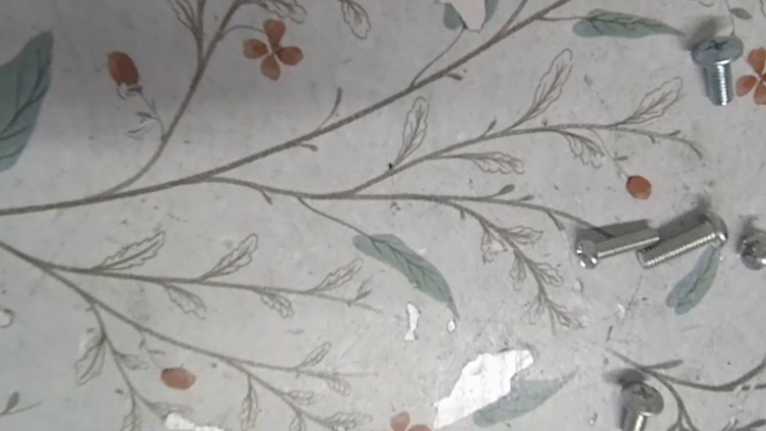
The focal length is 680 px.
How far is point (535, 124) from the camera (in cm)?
17.2
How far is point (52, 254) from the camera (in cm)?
15.7
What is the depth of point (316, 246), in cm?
16.9
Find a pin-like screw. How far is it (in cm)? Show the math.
Position in the image: (697, 231)
Edge pixels: (640, 252), (724, 224)
Size in the image = sqrt((724 - 640)^2 + (252 - 224)^2) = 89 px
Actual size: about 2.3 cm
Distance = focal length * actual size / size in the image = 680 * 2.3 / 89 = 17.6 cm
